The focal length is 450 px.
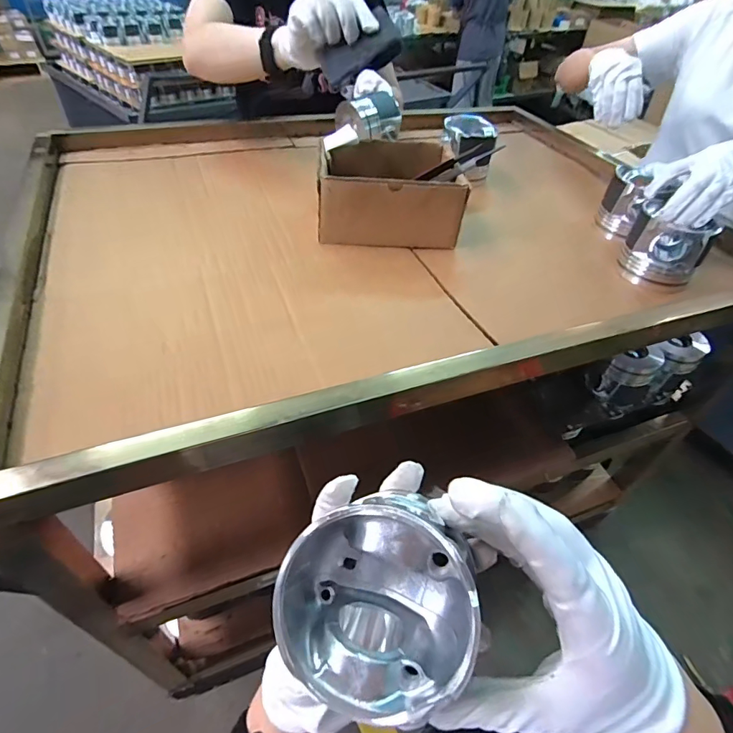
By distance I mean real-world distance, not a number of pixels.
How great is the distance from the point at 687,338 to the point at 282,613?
784 mm

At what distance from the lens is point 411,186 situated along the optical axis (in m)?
0.571

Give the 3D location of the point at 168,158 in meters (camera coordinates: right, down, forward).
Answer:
(-0.345, -0.364, 0.781)

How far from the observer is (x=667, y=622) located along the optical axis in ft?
4.769

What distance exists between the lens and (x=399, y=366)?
1.532ft

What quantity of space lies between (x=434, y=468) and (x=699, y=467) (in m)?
1.575

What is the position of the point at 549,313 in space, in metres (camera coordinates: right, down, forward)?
(0.220, -0.063, 0.537)

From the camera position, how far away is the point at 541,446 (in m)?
0.651

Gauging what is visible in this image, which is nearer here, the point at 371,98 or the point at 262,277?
the point at 262,277

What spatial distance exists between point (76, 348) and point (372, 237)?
1.249ft

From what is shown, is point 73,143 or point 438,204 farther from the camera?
point 73,143

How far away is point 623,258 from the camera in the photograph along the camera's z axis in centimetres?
62.0

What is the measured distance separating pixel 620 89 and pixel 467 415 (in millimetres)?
587

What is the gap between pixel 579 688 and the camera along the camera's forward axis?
208 millimetres

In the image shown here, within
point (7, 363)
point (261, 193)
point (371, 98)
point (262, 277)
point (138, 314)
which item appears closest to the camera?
point (7, 363)

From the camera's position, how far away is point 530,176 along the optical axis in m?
0.843

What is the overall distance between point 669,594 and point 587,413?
1.178 metres

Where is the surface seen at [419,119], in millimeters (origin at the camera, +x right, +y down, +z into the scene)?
(119, -559, 1011)

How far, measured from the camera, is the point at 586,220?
725 millimetres

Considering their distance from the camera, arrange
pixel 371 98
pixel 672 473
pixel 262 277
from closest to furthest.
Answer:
1. pixel 262 277
2. pixel 371 98
3. pixel 672 473

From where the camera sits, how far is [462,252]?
0.623 metres

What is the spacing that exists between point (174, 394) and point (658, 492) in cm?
165.1
